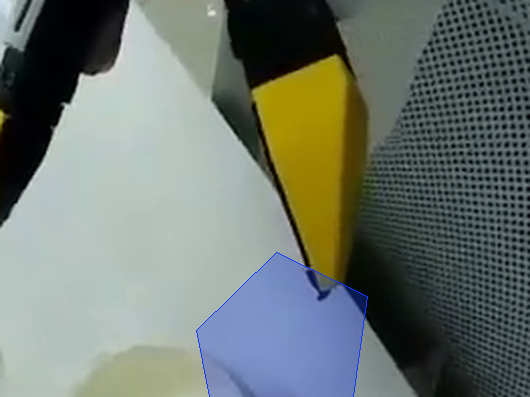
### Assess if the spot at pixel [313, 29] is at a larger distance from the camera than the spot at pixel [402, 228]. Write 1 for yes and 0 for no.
0

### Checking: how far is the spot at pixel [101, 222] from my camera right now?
287 millimetres

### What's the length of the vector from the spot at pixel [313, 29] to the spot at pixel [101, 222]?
241 millimetres

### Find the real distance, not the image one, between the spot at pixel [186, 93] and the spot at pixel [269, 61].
254 millimetres

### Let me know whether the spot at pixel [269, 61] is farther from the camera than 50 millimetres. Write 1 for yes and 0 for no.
1

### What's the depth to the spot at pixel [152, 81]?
347 millimetres

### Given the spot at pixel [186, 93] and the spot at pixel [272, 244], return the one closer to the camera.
the spot at pixel [272, 244]

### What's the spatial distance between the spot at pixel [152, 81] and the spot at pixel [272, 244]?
187 millimetres

